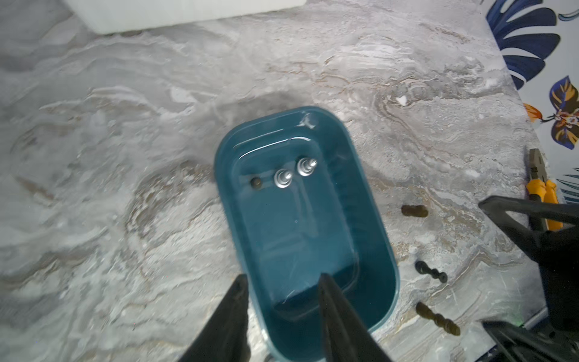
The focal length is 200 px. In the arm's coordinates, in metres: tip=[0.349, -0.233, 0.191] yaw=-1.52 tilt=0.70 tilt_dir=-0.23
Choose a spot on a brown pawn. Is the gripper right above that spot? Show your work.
Brown pawn: at (445, 323)
Where the gripper would land: (254, 240)
Gap right in the picture ~ 0.241 m
Gap up in the picture ~ -0.098 m
Picture right, in the arm's axes = (cos(yaw), sin(yaw)) = (cos(-1.52), sin(-1.52)) = (0.051, -0.999)
Picture up, in the arm's axes = (-sin(yaw), cos(yaw)) = (0.999, 0.051)
Move = gap right * picture right + gap up * picture up = 0.241 * (0.051, -0.999) + (-0.098) * (0.999, 0.051) = (-0.086, -0.246) m
Goal = tip + move = (0.349, -0.233) + (-0.086, -0.246) = (0.263, -0.479) m
Distance to move = sqrt((-0.086)**2 + (-0.246)**2) = 0.261 m
Lined up (within 0.02 m)? 0.261 >= 0.02, so no
